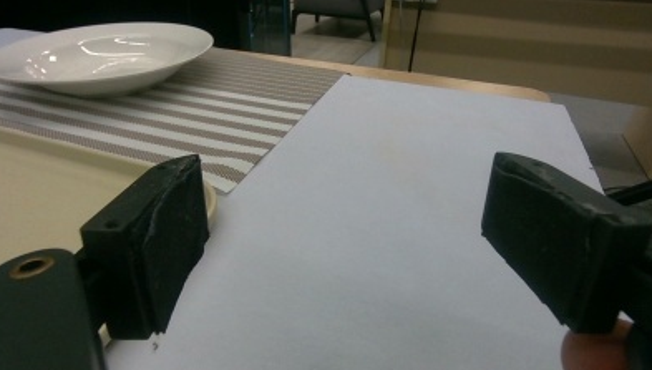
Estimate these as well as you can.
### So how far away from us is pixel x=564, y=2 in this picture?
1199 mm

### What's the as-the-crow-flies distance from pixel x=613, y=345 to pixel x=578, y=110?
2536 mm

### quick q: pixel x=204, y=5 farther from cam than pixel x=613, y=345? Reply YES or NO.
YES

### Which sits further from the lens, pixel x=234, y=62 or pixel x=55, y=102?
Pixel x=234, y=62

### Pixel x=196, y=116 or pixel x=578, y=110: which one is farther away from the camera?
Pixel x=578, y=110

### Next, the distance between pixel x=234, y=62 and pixel x=196, y=116.
160 mm

### How far does pixel x=204, y=5 sit from pixel x=55, y=102?
1209 mm

